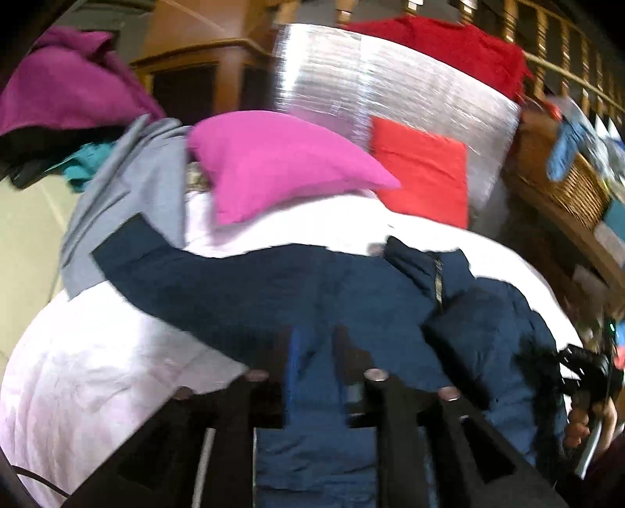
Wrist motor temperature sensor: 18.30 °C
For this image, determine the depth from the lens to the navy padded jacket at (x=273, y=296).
235 mm

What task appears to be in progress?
Folding or arranging a jacket

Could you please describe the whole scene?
A navy padded jacket lies on a white-covered surface in front of a black two-fingered gripper, while a hand holding a dark device is visible at the right edge. Behind the jacket are a pink pillow, a red pillow and a reflective silver sheet. Assorted garments are piled on the left, and a wooden railing and a cluttered shelf can be seen on the right.

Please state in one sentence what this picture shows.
A dark gripper is positioned over a navy jacket spread out on a white-covered surface, with pillows and other clothing nearby.

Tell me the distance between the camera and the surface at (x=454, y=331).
257 mm

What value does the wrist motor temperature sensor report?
18.30 °C

